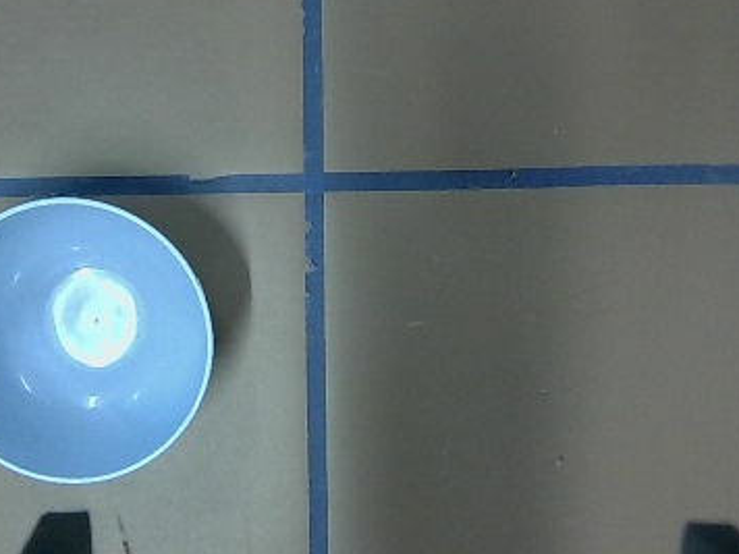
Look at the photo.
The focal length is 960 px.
I want to know how far pixel x=372, y=426 is from the camera. ~515 mm
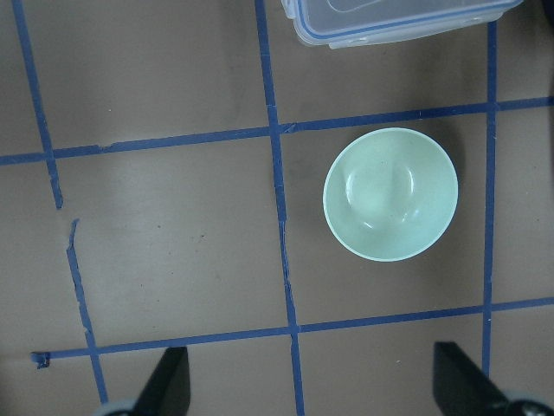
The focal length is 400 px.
I want to know how far pixel x=429, y=266 is from the camera. ~476 mm
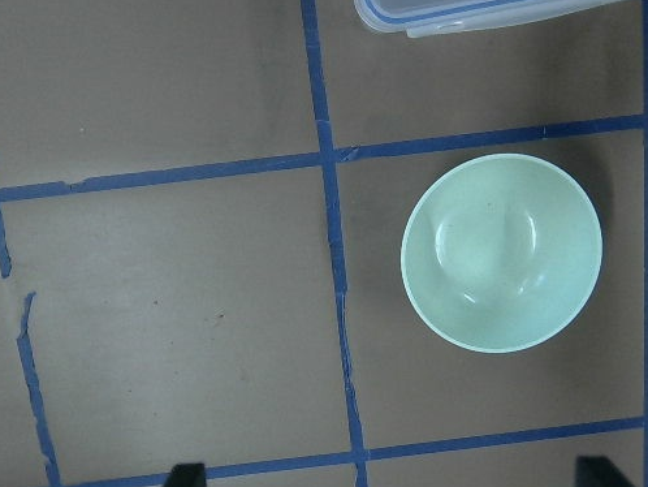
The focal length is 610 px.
I want to know how far pixel x=400, y=294 is from the camera. ~461 mm
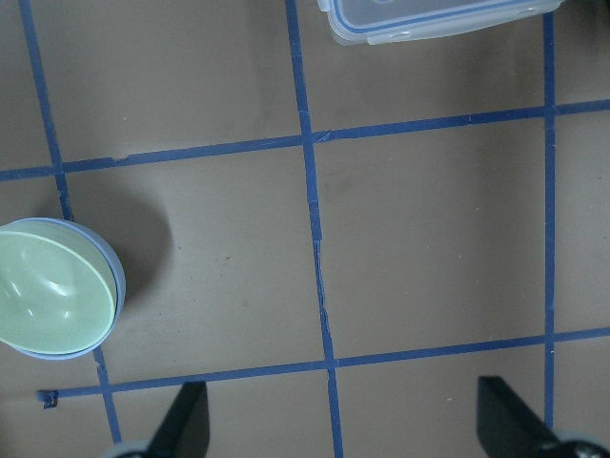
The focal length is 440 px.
I want to know how far pixel x=264, y=53 is from the camera. ~416 mm
